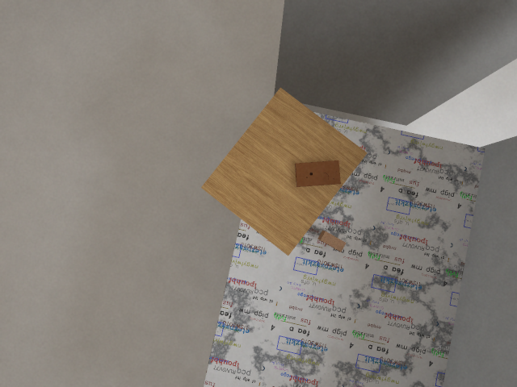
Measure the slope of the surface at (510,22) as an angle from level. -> about 90 degrees
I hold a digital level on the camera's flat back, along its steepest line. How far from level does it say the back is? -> about 4 degrees
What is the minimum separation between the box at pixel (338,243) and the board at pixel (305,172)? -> about 5.9 in
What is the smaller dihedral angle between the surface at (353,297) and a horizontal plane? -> about 0 degrees
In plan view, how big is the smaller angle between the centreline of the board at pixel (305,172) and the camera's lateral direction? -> about 4 degrees
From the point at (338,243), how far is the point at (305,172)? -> about 10.0 in
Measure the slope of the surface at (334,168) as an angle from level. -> about 1 degree
